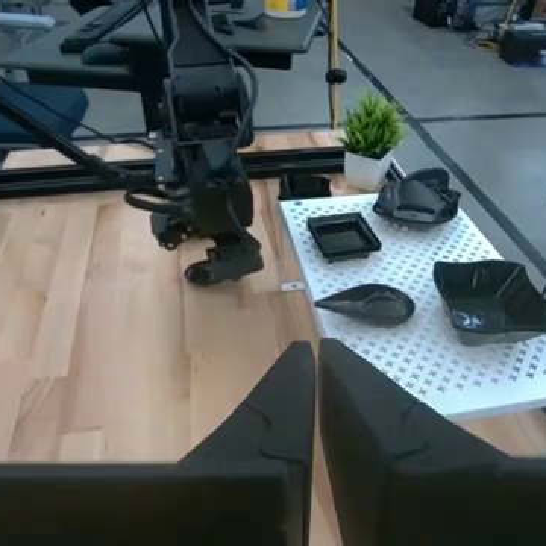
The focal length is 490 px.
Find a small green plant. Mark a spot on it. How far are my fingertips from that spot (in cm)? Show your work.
Where the fingertips would meet: at (318, 359), depth ≈ 10.9 cm
Small green plant: at (373, 120), depth ≈ 81.0 cm
Ahead = object depth − fingertip depth = 81.0 − 10.9 = 70.1 cm
Right of the fingertips ≈ 16.0 cm
Down from the fingertips ≈ -27.5 cm
Distance = √(ahead² + right² + down²) = √(70.1² + 16.0² + (-27.5)²) = 77.0 cm
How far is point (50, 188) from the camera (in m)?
0.853
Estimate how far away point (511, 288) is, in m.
0.439
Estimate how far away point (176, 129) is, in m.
0.490
